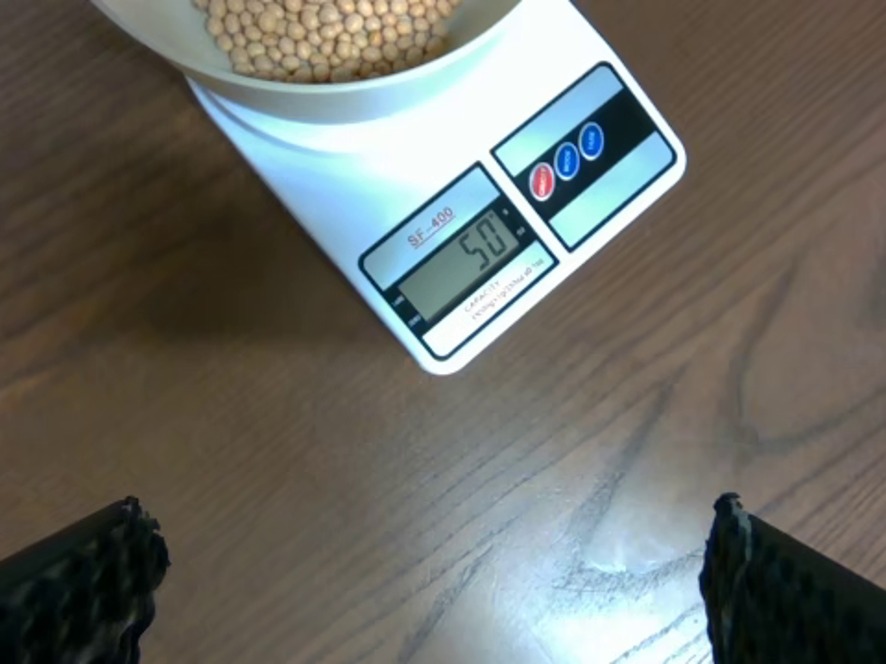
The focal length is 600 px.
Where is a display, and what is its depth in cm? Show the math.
Location: (477, 249)
Edges: (412, 303), (506, 228)
Size in pixels = √((506 - 412)² + (303 - 228)²) = 120 px
Actual size ≈ 5.1 cm
Depth = focal length · actual size / size in pixels = 600 · 5.1 / 120 = 25.5 cm
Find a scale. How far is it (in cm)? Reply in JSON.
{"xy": [460, 196], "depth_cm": 25.1}
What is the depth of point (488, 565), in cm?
25.8
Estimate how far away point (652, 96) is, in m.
0.284
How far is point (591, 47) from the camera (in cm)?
26.0
